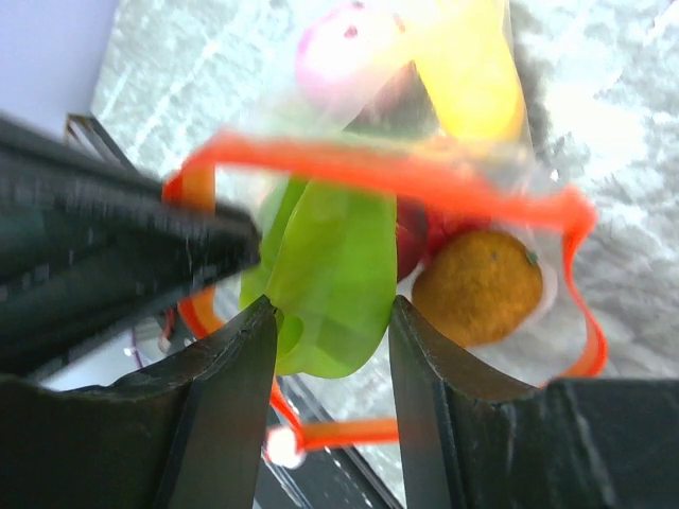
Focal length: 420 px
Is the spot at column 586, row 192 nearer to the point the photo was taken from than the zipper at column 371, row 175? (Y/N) N
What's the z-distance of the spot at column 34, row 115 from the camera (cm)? 54.2 centimeters
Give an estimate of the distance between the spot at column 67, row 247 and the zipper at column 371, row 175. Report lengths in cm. 6.8 centimeters
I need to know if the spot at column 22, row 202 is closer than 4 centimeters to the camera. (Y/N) N
